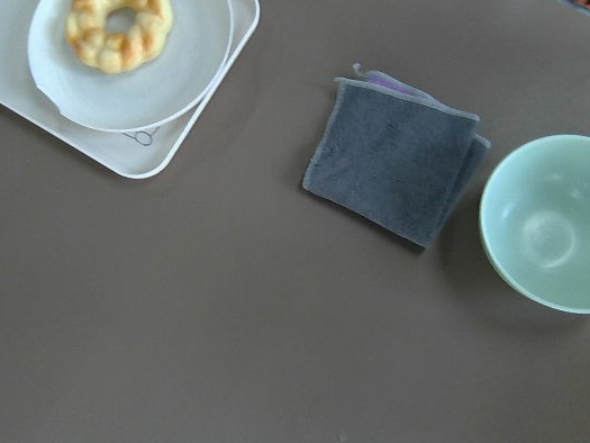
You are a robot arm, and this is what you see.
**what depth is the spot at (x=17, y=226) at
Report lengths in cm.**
Approximately 48.4 cm

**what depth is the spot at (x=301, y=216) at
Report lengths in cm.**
Approximately 46.2 cm

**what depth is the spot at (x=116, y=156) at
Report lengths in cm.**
Approximately 48.7 cm

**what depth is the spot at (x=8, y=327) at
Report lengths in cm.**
Approximately 46.2 cm

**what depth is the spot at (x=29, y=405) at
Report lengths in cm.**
Approximately 44.5 cm

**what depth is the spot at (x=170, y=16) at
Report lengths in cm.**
Approximately 49.6 cm

